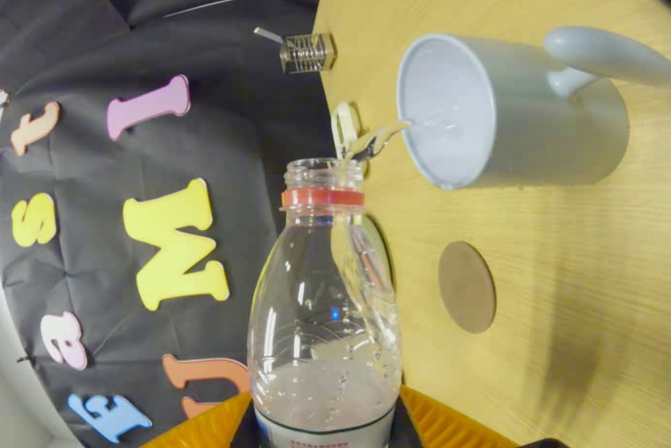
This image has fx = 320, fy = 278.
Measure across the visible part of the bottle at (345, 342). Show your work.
Physical size ~ 5.5 cm
Edge pixels: (248, 350), (399, 339)
Size in the image = sqrt((399 - 248)**2 + (350 - 339)**2) = 151 px
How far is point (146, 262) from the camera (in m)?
0.80
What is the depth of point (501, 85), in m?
0.08
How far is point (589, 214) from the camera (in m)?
0.16
